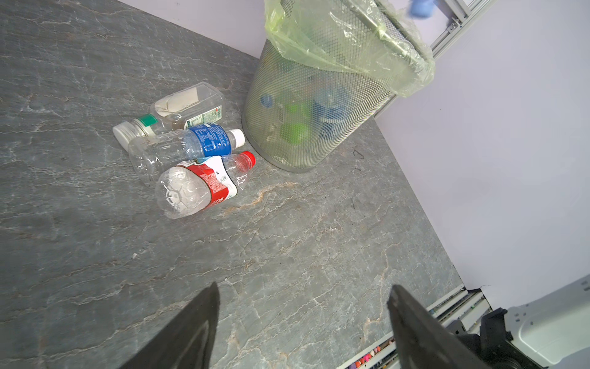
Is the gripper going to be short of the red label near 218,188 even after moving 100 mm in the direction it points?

yes

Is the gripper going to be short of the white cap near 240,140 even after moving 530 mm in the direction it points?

no

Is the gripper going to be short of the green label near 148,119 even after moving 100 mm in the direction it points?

yes

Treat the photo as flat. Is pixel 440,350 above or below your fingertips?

below

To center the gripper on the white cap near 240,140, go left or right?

left

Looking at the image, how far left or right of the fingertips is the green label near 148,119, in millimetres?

left: 212 mm

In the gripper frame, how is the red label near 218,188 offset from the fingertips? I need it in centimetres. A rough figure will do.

left: 10 cm, down: 4 cm and forward: 18 cm

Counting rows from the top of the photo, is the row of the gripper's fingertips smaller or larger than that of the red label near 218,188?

larger

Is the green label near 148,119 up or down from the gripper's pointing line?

up

